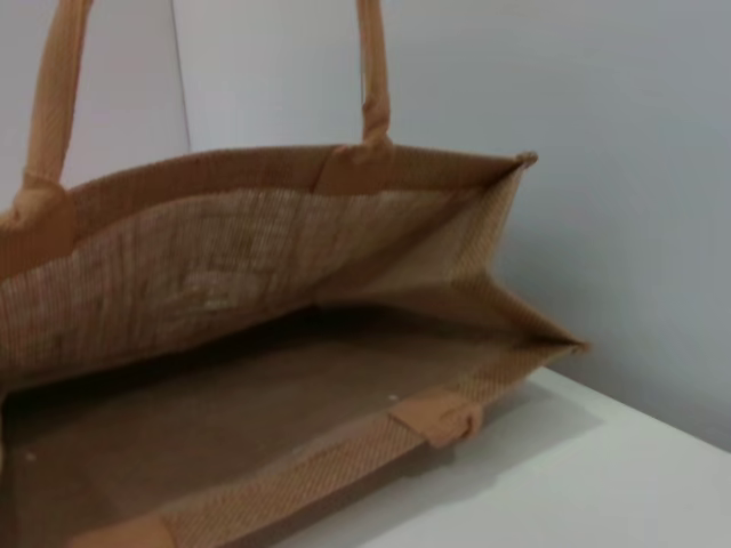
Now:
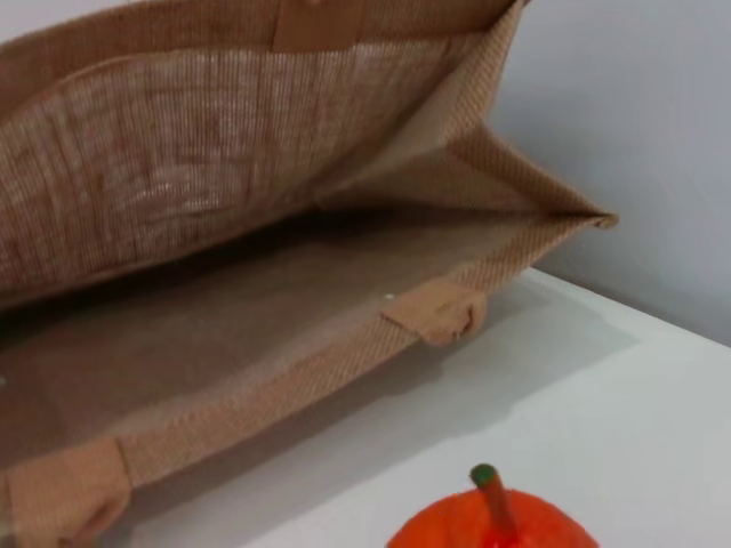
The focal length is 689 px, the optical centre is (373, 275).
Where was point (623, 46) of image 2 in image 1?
[643, 172]
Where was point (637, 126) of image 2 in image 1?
[656, 243]
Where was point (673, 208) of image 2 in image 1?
[689, 321]
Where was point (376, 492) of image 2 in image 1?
out of view
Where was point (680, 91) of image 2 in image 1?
[695, 215]
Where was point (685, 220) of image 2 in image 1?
[701, 333]
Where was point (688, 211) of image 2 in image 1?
[703, 325]
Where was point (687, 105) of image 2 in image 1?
[701, 228]
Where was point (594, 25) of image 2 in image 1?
[617, 152]
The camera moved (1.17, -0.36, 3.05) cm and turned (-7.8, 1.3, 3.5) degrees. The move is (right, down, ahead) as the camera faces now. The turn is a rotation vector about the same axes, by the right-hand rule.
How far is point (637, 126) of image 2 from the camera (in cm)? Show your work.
Same point in image 1: (656, 243)
Lens distortion: small
With the camera's turn undone = (656, 243) rotated by (7.8, -1.3, -3.5) degrees = (637, 132)
Disparity in y = 132 - 126 = 6 px, too small to triangulate
Depth by eye: about 38.9 cm
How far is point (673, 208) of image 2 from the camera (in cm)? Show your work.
Same point in image 1: (689, 321)
Lens distortion: small
With the camera's turn undone = (689, 321) rotated by (7.8, -1.3, -3.5) degrees = (670, 208)
Disparity in x = 670 - 673 = -3 px, too small to triangulate
Depth by eye: about 38.9 cm
